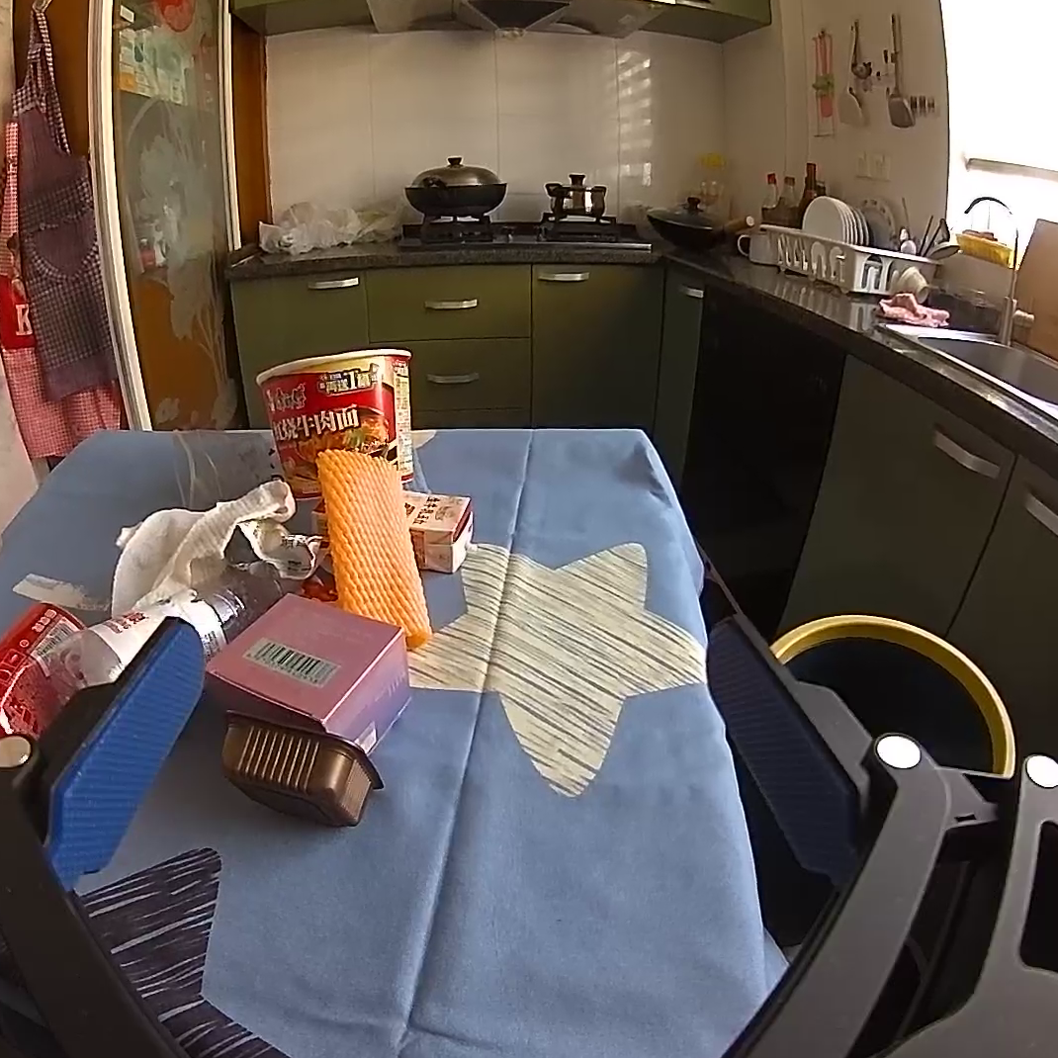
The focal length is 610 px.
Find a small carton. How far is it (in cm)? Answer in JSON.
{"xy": [439, 528], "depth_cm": 43.1}
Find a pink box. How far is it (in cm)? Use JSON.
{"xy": [310, 677], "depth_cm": 27.2}
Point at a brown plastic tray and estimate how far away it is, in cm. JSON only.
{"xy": [300, 765], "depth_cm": 22.7}
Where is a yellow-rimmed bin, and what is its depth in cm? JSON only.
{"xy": [896, 697], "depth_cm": 37.9}
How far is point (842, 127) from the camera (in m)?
1.32
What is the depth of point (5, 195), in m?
0.94
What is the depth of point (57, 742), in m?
0.07
